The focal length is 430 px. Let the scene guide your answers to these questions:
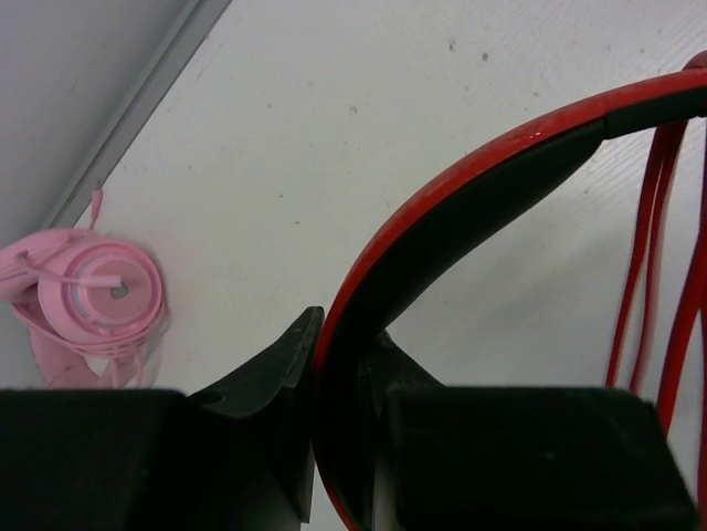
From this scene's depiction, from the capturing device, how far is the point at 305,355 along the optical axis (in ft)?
0.33

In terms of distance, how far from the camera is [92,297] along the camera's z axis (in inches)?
14.92

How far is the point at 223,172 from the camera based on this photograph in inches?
16.15

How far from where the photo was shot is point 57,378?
0.48 m

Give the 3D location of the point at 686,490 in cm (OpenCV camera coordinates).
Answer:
(2.3, 1.5, 3.0)

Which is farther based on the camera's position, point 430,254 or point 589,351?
point 589,351

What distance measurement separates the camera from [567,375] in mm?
313

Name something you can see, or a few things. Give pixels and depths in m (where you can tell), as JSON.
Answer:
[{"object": "thin red cable", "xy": [641, 254]}, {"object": "black-and-red headband", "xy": [464, 210], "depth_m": 0.095}]

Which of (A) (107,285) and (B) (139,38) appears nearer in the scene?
(A) (107,285)

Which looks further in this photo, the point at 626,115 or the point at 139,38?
the point at 139,38

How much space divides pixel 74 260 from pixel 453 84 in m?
0.35

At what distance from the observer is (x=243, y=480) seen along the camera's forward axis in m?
0.06

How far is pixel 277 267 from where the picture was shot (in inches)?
15.69

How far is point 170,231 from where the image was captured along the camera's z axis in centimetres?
44.4

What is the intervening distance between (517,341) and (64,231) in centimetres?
41.7

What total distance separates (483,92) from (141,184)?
34.9 cm

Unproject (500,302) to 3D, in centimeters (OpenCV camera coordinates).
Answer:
(10.9, 2.4, 32.6)

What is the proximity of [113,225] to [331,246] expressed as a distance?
268 mm
